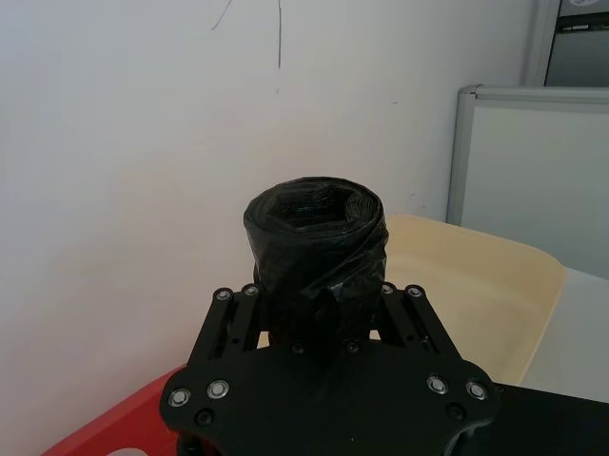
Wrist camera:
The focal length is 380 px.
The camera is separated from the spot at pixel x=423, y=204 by 80.0 cm.
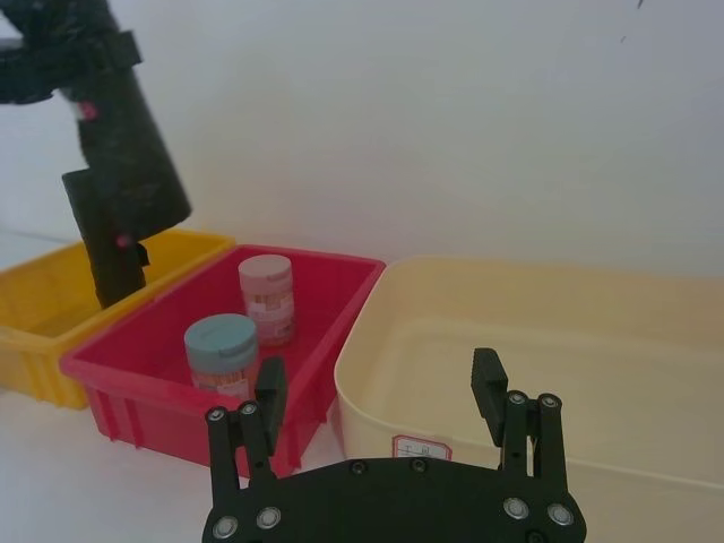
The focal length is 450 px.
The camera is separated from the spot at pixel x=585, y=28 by 37.5 cm.
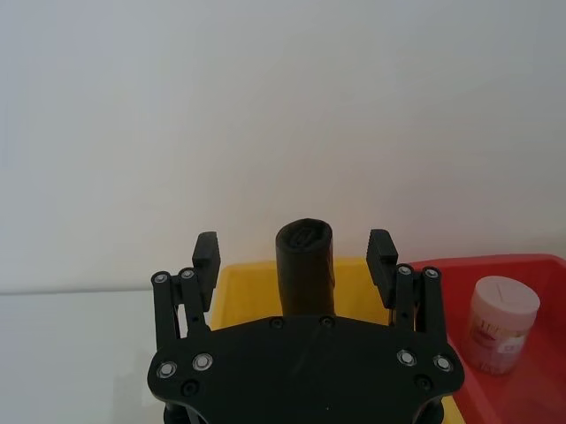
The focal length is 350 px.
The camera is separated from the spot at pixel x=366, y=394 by 9.9 cm.
